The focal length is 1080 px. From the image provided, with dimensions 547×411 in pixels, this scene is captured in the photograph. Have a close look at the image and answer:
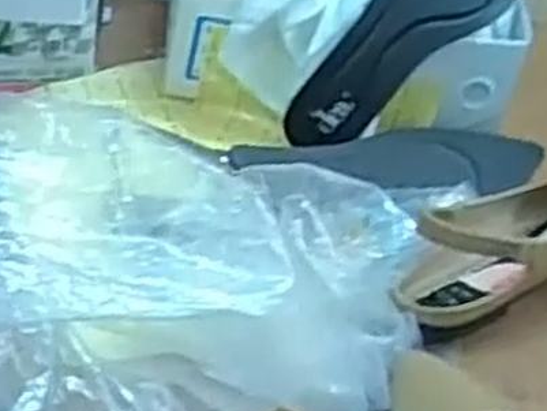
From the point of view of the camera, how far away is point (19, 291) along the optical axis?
0.440 meters

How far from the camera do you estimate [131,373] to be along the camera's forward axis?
0.539 m

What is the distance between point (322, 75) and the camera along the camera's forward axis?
762 millimetres

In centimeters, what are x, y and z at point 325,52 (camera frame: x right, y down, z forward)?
(3.5, -10.5, 76.2)

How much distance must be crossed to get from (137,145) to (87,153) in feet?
0.078

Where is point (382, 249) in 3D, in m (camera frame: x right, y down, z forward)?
(0.065, 0.027, 0.661)

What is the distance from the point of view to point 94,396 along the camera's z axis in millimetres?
467

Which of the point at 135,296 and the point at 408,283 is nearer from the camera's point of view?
the point at 135,296

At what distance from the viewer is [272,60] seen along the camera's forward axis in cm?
77.0

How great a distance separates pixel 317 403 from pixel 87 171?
18.5 centimetres

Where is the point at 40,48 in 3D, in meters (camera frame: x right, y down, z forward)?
(-0.169, -0.113, 0.778)

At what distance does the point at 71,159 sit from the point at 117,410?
0.371 feet

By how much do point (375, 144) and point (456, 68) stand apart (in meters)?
0.093

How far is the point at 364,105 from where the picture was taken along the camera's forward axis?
765 millimetres

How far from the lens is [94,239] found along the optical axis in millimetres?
456

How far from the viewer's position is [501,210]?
74.1cm

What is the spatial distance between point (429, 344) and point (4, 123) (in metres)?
0.303

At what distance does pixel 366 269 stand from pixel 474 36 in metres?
0.240

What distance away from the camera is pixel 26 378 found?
441mm
